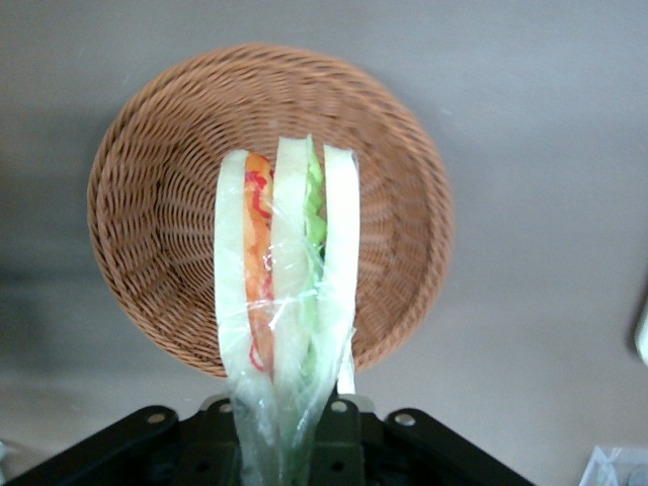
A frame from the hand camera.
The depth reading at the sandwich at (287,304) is 12.6 cm.
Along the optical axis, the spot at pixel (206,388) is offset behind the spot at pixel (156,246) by 8.6 cm.
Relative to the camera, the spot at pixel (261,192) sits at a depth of 13.9 cm.
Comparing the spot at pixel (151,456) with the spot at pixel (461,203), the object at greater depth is the spot at pixel (461,203).
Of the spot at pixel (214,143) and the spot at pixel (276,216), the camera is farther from the spot at pixel (214,143).
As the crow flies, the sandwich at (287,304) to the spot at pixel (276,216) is 3.1 cm.
